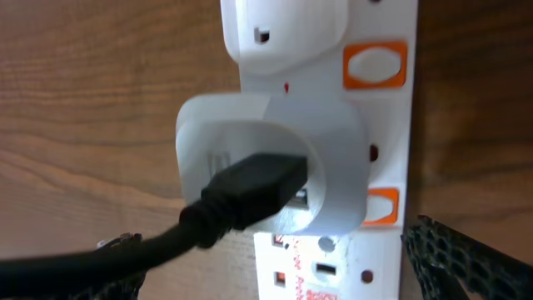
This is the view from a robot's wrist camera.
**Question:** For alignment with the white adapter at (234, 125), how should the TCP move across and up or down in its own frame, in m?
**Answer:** 0.009m left / 0.044m up.

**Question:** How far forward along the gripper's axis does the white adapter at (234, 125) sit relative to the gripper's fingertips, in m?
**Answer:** 0.005m.

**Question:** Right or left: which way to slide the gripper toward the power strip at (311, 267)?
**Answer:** Right.

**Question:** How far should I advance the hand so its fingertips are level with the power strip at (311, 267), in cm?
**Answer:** 1.8cm.

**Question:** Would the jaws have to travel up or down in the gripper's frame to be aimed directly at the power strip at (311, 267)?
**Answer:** Down.

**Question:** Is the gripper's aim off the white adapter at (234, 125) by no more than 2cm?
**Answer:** No.

